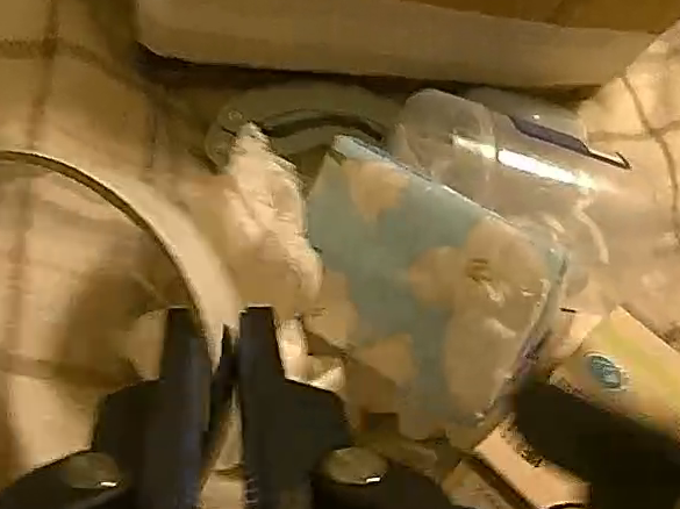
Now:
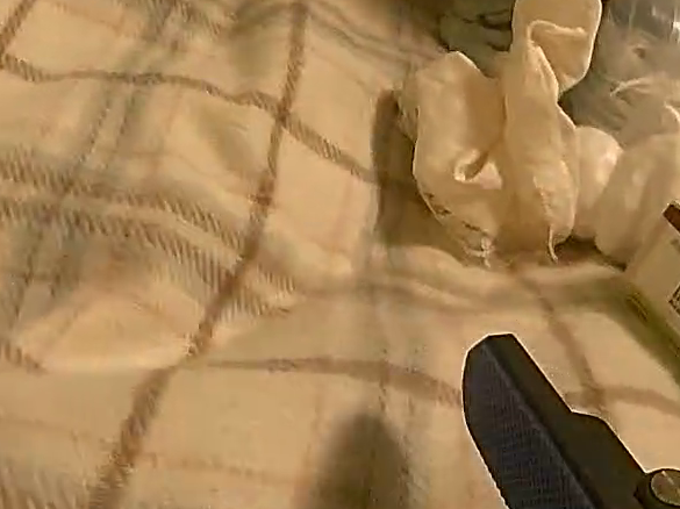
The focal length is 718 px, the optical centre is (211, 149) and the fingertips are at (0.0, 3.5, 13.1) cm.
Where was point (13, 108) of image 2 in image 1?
out of view
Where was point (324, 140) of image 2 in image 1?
[55, 362]
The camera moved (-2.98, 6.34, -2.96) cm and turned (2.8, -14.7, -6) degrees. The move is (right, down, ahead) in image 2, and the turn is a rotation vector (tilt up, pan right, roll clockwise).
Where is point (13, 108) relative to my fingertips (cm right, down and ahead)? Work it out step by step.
Match in image 1: out of view, so can't triangulate
Depth ≈ 19.9 cm
Right of the camera = (x - centre x) · depth / focal length = (13 - 211) · 19.9 / 718 = -5.5 cm
Down from the camera = (y - centre y) · depth / focal length = (108 - 149) · 19.9 / 718 = -1.1 cm
Offset = (right, down, depth) - fingertips = (-5.5, -1.1, 19.9) - (0.0, 3.5, 13.1) = (-5.5, -4.6, 6.8) cm
Would the fingertips close on that exact spot? no
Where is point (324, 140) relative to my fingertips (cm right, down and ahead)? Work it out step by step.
Match in image 1: (55, 362)
Lens distortion: small
Corrected for the turn = (55, 362) rotated by (-2.8, 14.7, 6) degrees = (218, 387)
Shift in y = 387 - 140 = 247 px
Pixels from centre = 387 - 149 = 238 px
Depth = (focal length · move down - pixels from centre · move ahead) / shift = (718 · 6.34 - 238 · (-2.96)) / 247 = (4552.12 - (-704.48)) / 247 = 5256.6 / 247 = 21.3 cm
Right of the camera = (x - centre x) · depth / focal length = (324 - 211) · 21.3 / 718 = 3.4 cm
Down from the camera = (y - centre y) · depth / focal length = (140 - 149) · 21.3 / 718 = -0.3 cm
Offset = (right, down, depth) - fingertips = (3.4, -0.3, 21.3) - (0.0, 3.5, 13.1) = (3.4, -3.8, 8.2) cm
Would the fingertips close on that exact spot? no
